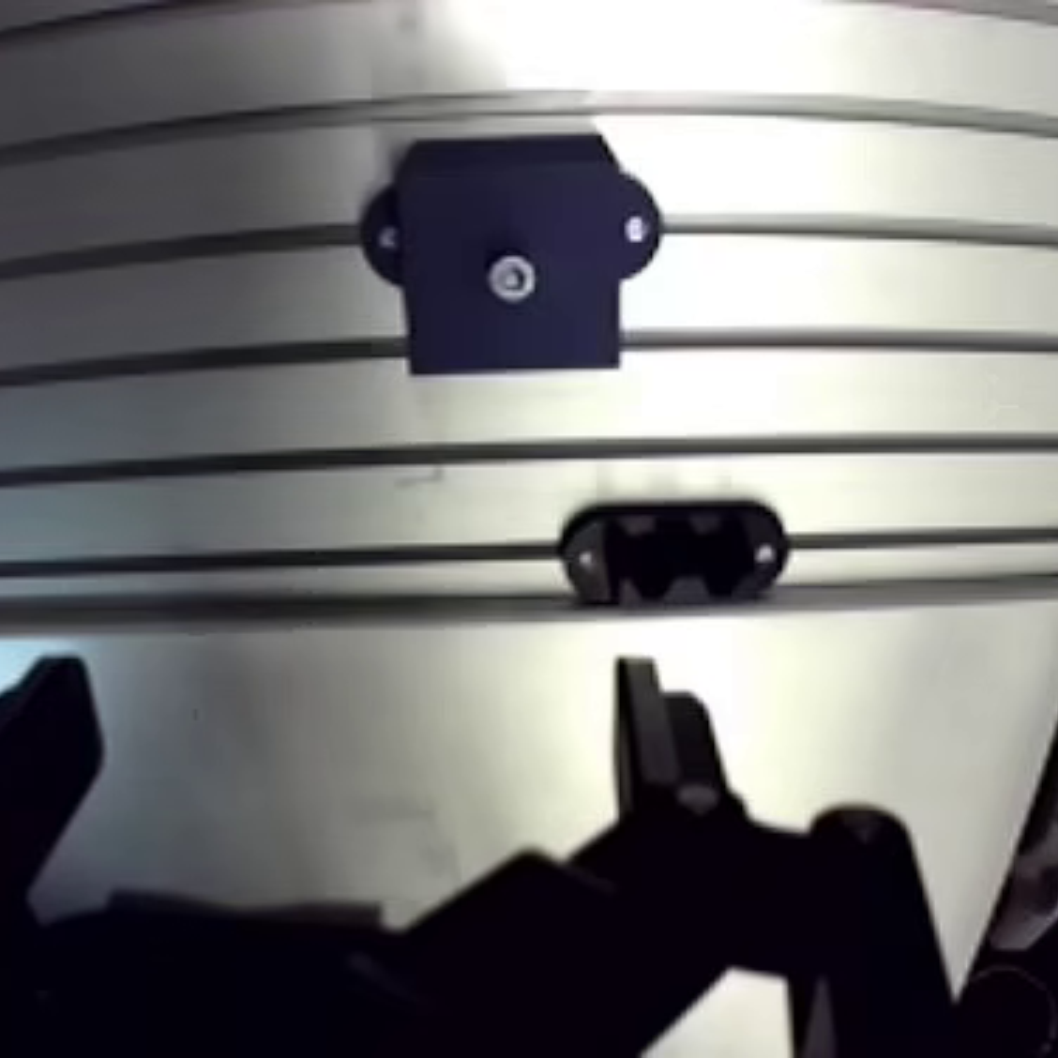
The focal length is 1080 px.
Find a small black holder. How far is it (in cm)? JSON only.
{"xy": [507, 229], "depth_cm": 35.0}
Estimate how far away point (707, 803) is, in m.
0.124
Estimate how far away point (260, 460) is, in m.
0.471
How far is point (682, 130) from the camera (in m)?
0.398
